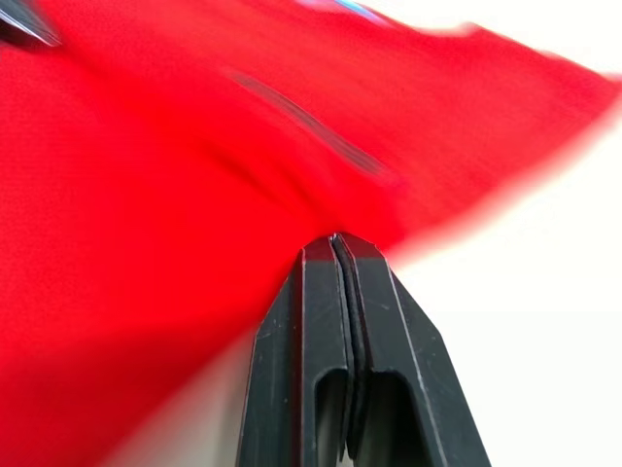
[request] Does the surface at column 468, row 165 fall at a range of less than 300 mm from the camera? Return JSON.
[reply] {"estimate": true}
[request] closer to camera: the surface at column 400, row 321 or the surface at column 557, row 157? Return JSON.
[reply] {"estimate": "surface at column 400, row 321"}
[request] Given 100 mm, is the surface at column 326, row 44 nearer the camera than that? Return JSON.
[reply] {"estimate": false}
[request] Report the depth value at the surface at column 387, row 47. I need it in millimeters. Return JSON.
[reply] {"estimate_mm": 160}
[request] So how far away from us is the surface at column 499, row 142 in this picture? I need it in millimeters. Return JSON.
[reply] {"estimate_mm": 133}
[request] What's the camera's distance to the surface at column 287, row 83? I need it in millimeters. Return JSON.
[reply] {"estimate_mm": 133}
